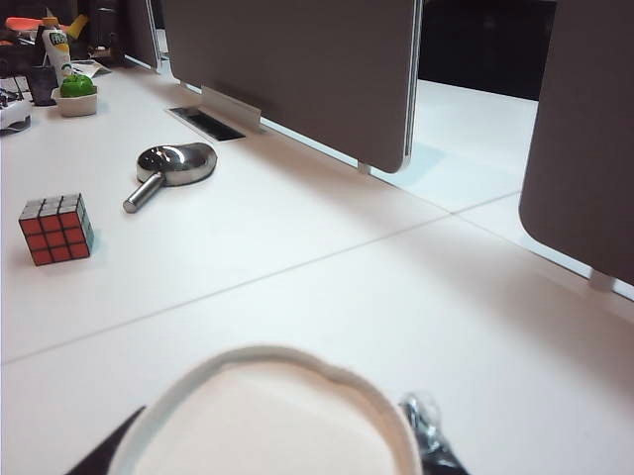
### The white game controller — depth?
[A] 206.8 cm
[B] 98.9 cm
[B] 98.9 cm

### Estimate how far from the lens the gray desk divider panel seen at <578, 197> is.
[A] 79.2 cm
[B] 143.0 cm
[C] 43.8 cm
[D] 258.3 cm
[C] 43.8 cm

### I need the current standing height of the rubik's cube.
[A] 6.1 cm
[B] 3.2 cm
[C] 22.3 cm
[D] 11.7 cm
[A] 6.1 cm

